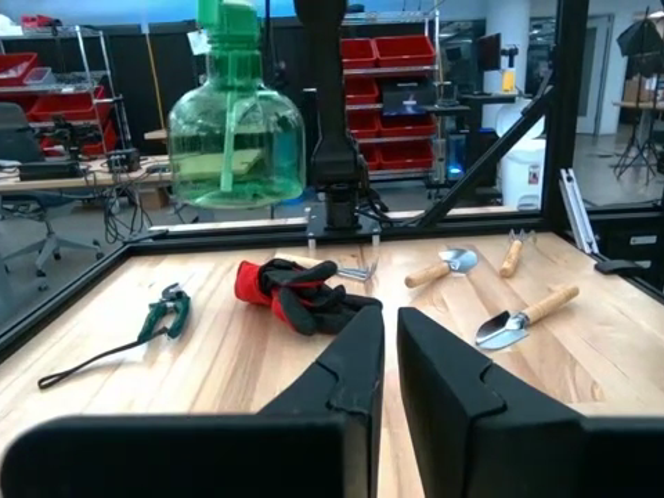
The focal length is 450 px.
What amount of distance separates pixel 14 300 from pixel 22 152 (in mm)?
1073

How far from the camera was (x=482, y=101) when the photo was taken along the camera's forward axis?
375.2 cm

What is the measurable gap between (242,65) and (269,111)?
0.103 ft

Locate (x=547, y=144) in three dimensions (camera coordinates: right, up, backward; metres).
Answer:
(0.357, 0.173, -0.727)

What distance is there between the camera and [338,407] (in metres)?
0.061

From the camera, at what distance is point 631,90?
5.033 m

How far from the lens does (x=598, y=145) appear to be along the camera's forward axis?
5.271 meters

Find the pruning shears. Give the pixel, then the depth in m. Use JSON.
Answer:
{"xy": [159, 316], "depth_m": 0.530}

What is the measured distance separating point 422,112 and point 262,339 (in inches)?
170.64

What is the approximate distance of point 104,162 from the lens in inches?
88.68

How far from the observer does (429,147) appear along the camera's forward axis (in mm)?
4627

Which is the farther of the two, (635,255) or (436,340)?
(635,255)

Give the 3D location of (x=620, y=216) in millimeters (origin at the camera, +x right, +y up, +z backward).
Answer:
(500, 56, -750)

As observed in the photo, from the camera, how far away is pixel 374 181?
4812 millimetres

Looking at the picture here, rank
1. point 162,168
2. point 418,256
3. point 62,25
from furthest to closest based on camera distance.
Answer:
point 62,25 → point 162,168 → point 418,256

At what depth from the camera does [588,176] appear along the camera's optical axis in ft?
15.956

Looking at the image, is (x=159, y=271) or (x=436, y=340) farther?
(x=159, y=271)

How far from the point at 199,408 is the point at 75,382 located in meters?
0.141
